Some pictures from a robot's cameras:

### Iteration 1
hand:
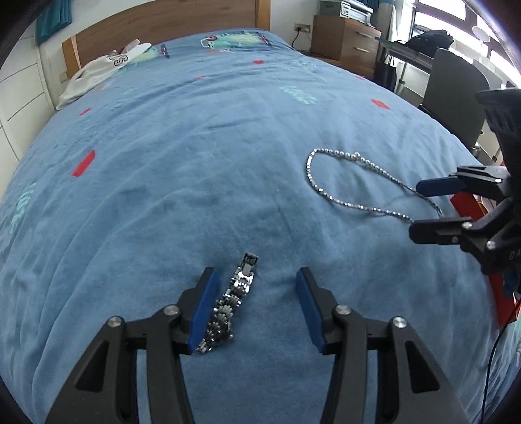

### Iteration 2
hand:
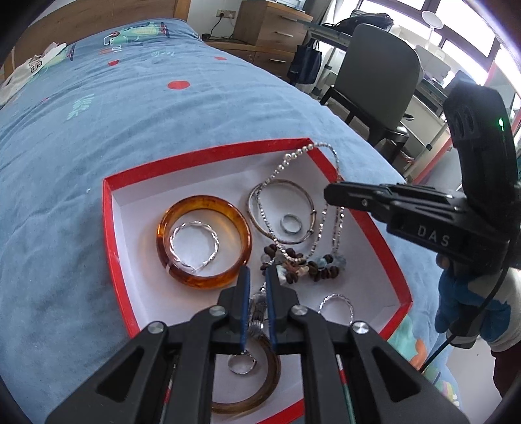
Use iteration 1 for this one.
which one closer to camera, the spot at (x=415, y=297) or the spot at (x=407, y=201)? spot at (x=415, y=297)
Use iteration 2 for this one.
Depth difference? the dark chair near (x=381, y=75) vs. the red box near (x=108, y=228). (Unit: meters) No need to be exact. 0.48

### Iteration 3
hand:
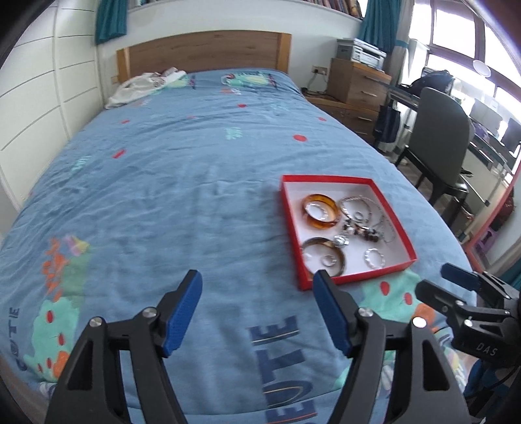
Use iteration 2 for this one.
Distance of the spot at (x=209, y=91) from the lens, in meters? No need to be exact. 0.29

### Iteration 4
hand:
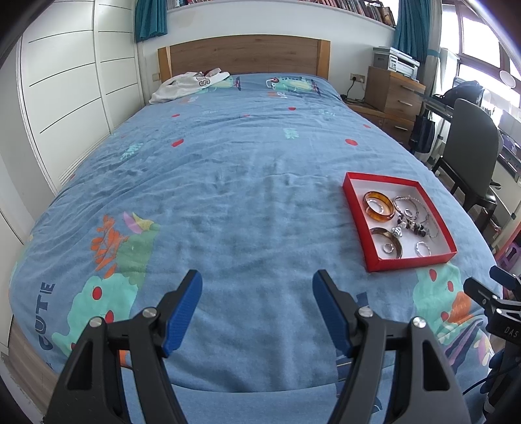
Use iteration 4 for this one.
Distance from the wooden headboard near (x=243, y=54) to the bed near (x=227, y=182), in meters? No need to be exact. 1.64
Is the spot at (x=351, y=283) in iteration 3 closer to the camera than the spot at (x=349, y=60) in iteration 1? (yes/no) Yes.
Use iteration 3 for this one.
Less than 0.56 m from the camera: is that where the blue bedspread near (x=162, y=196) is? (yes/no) Yes.
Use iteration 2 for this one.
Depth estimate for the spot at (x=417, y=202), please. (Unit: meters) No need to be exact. 0.10
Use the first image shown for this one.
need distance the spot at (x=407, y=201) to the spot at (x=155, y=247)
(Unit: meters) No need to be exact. 0.22
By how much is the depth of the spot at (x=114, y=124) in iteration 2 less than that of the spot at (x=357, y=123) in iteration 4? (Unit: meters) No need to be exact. 0.54
